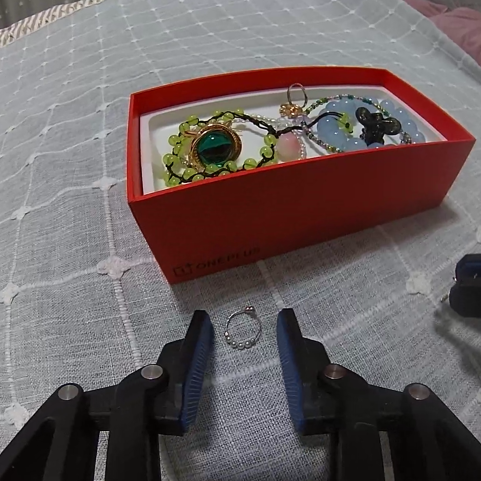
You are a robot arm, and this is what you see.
1. Someone behind the camera has a finger on the green stone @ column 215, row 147. Should I tell them to slide it right or left to reach the black charm?
right
2. To find the black charm in the image after spotting the green stone, should I look right or left?
right
3. Between the grey cloth @ column 57, row 292 and the image centre, which has the larger pixel x-coordinate, the object or the centre?
the centre
